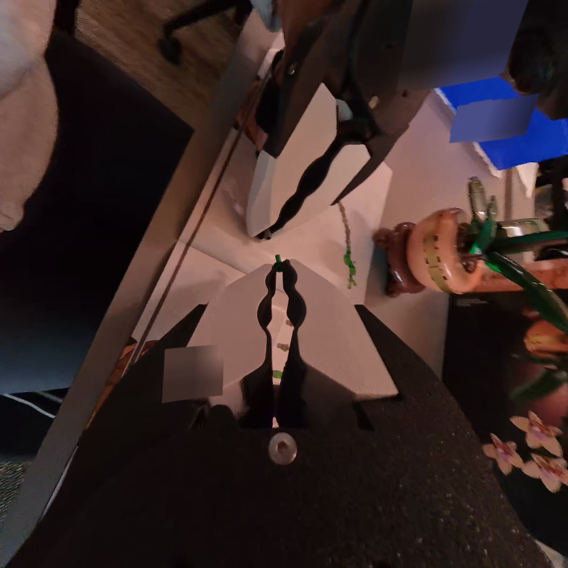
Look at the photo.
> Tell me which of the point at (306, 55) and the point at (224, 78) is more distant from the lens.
the point at (224, 78)
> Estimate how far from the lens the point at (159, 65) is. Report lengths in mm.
809 millimetres
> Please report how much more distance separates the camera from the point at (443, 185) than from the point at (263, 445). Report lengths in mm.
311 millimetres
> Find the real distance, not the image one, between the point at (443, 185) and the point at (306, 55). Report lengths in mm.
349 millimetres
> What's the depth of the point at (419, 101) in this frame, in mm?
146 millimetres
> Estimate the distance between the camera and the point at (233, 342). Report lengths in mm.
78 millimetres
